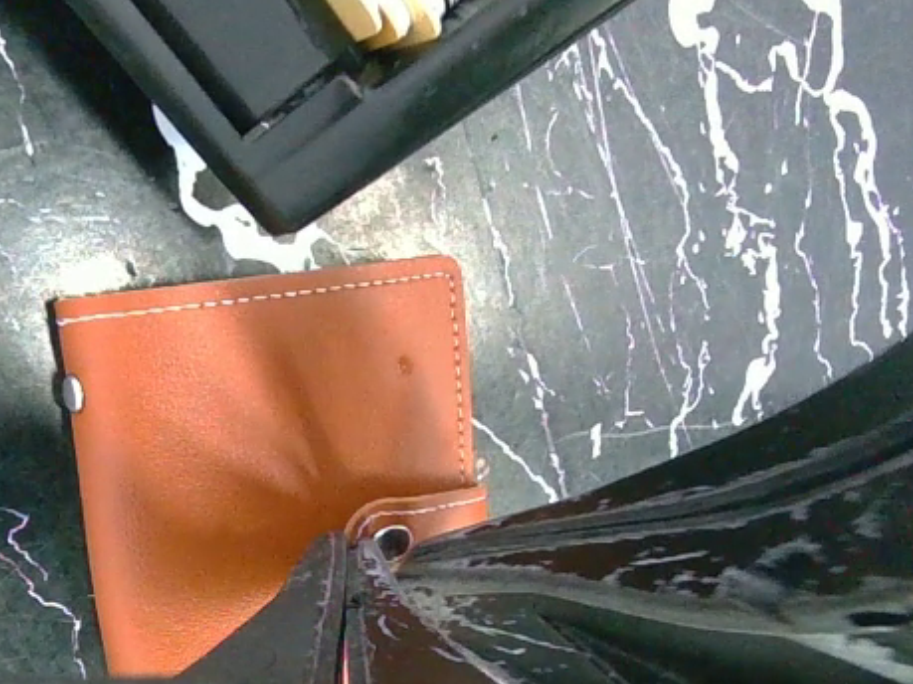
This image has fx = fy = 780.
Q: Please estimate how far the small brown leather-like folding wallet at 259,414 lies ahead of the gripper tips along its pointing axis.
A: Looks like 16 millimeters.
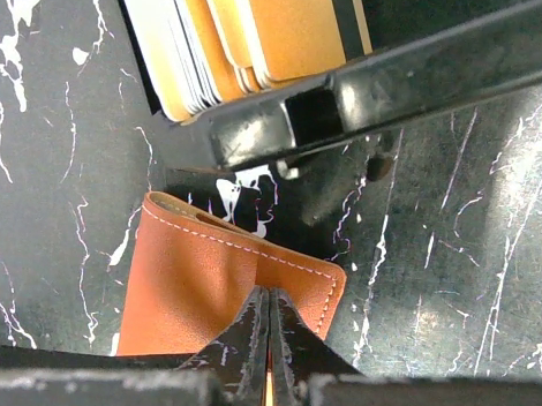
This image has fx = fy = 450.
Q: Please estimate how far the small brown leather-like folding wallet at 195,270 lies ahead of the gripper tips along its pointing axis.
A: Looks like 11 millimeters.
